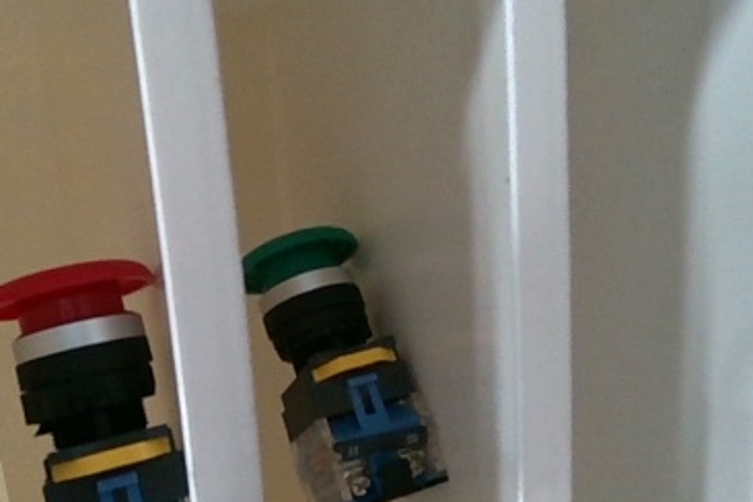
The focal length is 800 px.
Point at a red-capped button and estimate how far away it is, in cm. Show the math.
Position in the image: (75, 293)
Edge pixels: (61, 268), (73, 322)
Size in pixels = sqrt((73 - 61)**2 + (322 - 268)**2) = 55 px
Actual size ~ 1.3 cm
Depth = focal length * actual size / size in pixels = 800 * 1.3 / 55 = 18.9 cm
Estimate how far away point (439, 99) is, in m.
0.17
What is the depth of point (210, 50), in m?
0.12
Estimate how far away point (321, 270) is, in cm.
22.3
